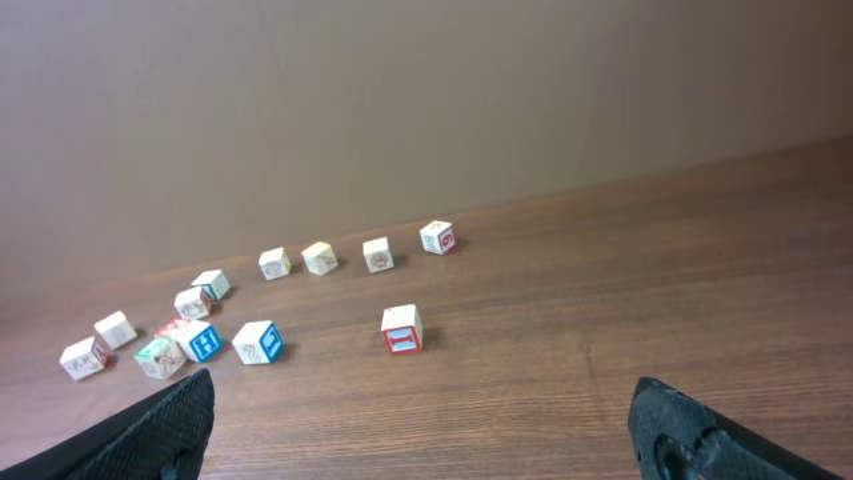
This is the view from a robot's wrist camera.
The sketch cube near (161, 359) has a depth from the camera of 43.4 centimeters.
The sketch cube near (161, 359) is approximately 4.3 centimeters in width.
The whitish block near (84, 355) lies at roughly 47.1 centimeters from the camera.
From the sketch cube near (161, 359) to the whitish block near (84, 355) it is 11.5 centimeters.
